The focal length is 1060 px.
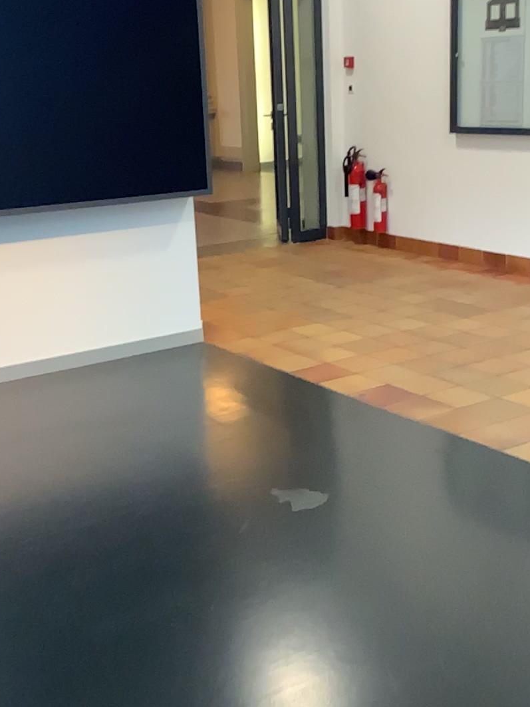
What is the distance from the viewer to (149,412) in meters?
4.72

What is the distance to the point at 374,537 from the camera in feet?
11.4

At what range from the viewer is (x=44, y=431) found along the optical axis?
179 inches

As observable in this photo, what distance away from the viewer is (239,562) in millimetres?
3352

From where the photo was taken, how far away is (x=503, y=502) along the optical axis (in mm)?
3699

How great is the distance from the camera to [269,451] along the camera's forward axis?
13.9 ft

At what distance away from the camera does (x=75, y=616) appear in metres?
3.06

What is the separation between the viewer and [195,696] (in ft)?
8.70

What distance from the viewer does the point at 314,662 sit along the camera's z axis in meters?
2.78
